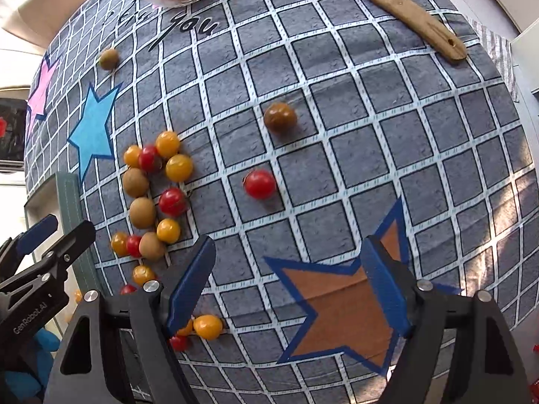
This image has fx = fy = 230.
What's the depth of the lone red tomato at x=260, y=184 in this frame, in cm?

Approx. 14.8 cm

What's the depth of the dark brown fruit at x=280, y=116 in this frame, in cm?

Approx. 14.6 cm

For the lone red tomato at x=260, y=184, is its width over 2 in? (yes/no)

No

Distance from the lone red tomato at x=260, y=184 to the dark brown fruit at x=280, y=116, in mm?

Approx. 46 mm

